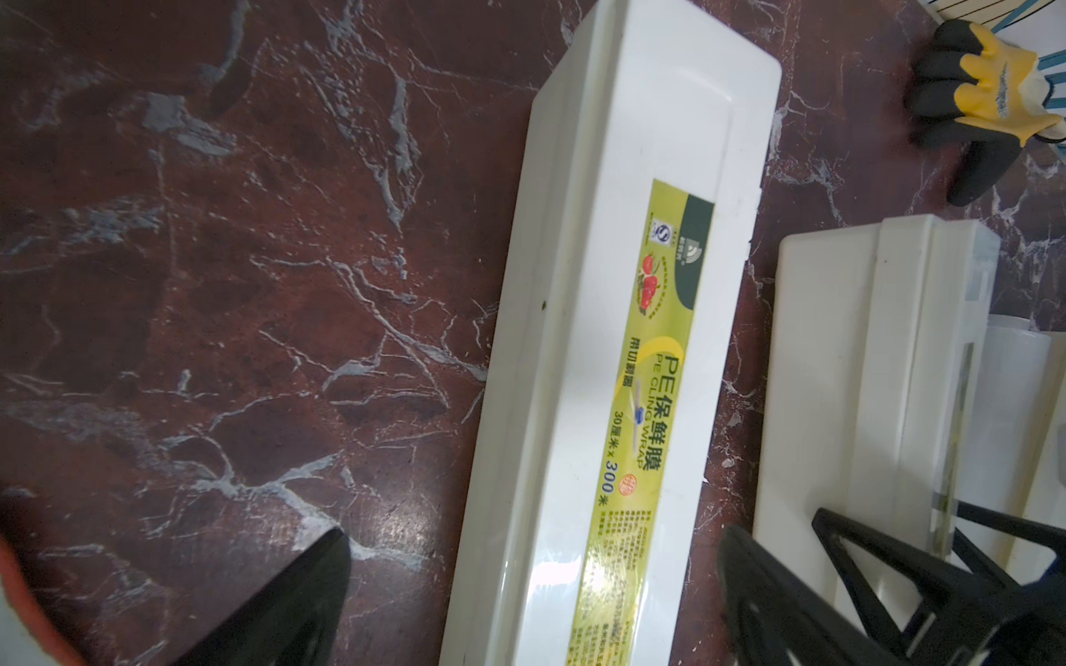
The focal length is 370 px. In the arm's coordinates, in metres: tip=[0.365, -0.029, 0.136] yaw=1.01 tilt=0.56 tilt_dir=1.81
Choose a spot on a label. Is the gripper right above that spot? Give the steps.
Label: at (642, 414)
Where the gripper would land: (444, 415)
Gap right in the image ≈ 0.056 m
Gap up in the image ≈ 0.018 m
Image right, in the arm's axes = (cos(yaw), sin(yaw)) = (cos(1.01), sin(1.01)) = (0.532, 0.847)
Image up, in the arm's axes = (-sin(yaw), cos(yaw)) = (-0.847, 0.532)
Move = gap right · image right + gap up · image up = 0.056 · (0.532, 0.847) + 0.018 · (-0.847, 0.532) = (0.015, 0.057) m
Goal = tip + move = (0.365, -0.029) + (0.015, 0.057) = (0.380, 0.028) m
Distance to move = √(0.015² + 0.057²) = 0.059 m
Lined up (within 0.02 m)? 0.059 ≥ 0.02, so no
